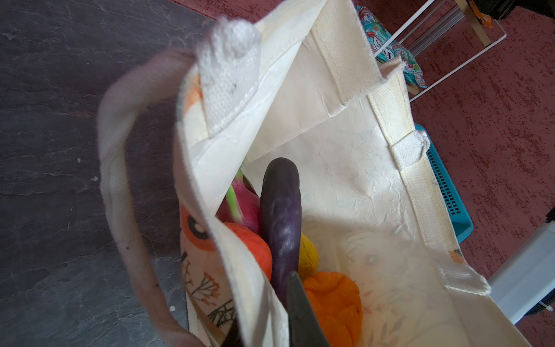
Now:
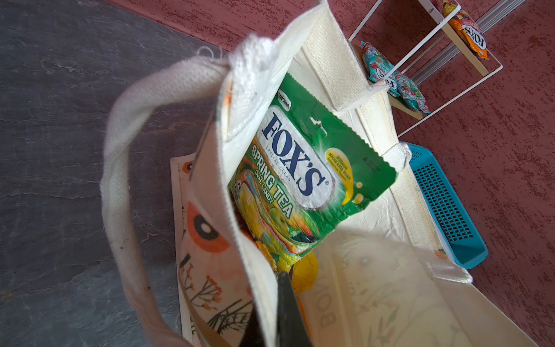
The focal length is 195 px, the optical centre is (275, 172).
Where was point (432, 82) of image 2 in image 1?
[429, 53]
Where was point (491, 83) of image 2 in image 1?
[491, 54]
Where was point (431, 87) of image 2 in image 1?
[429, 58]
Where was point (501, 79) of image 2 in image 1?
[502, 50]
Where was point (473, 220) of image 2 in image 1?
[461, 197]
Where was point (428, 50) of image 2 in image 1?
[428, 17]
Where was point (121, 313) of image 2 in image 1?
[97, 316]
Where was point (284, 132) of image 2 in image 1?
moved
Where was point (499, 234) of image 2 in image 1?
[485, 210]
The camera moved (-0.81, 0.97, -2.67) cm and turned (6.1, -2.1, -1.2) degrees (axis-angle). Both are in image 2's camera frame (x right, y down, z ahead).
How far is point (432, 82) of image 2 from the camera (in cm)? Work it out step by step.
In image 1: (429, 53)
Lens distortion: small, but non-square pixels can throw off triangulation
Depth by eye ~ 76.6 cm
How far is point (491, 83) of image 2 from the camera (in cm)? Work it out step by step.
In image 1: (491, 54)
Lens distortion: small, but non-square pixels can throw off triangulation
Depth by eye ~ 62.4 cm
